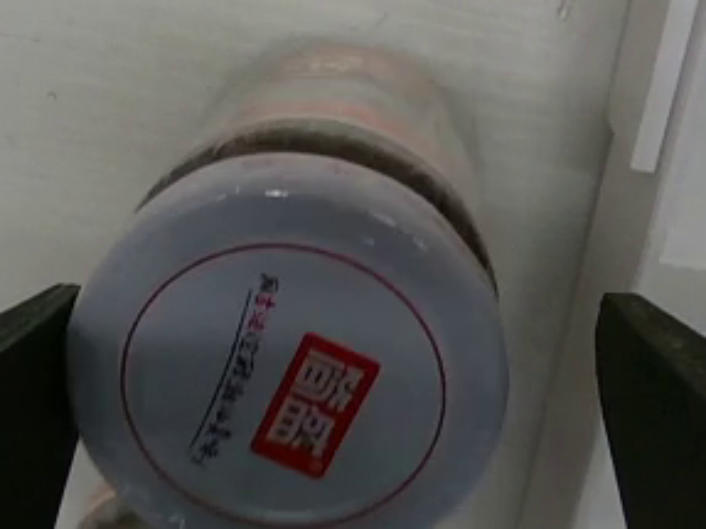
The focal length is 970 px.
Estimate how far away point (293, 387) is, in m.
0.131
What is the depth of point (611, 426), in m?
0.139
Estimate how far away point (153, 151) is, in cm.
22.0
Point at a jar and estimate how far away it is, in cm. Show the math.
Location: (286, 360)
Opposite edges: (66, 350), (490, 277)
Apparent size = √((490 - 66)² + (350 - 277)²) = 430 px
True size ≈ 5.9 cm
Distance from the camera = focal length · true size / apparent size = 970 · 5.9 / 430 = 13.3 cm
